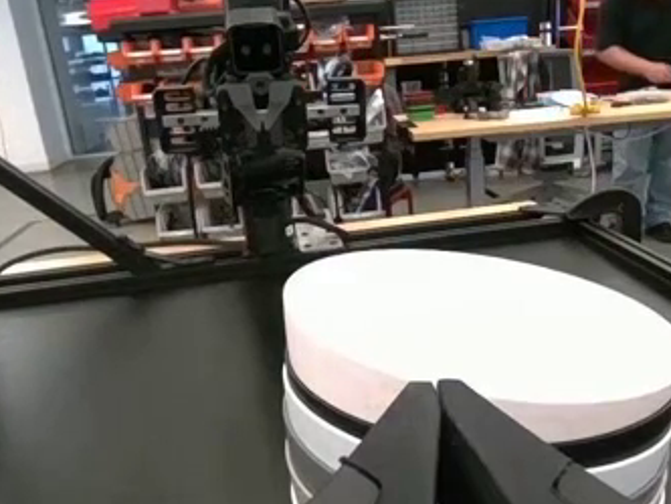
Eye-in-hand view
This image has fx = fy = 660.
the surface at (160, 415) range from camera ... 44.5 cm
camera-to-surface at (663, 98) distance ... 263.4 cm
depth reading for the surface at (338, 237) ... 79.2 cm
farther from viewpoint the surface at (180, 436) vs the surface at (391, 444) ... The surface at (180, 436)
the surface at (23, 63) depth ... 487.3 cm
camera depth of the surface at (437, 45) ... 364.9 cm
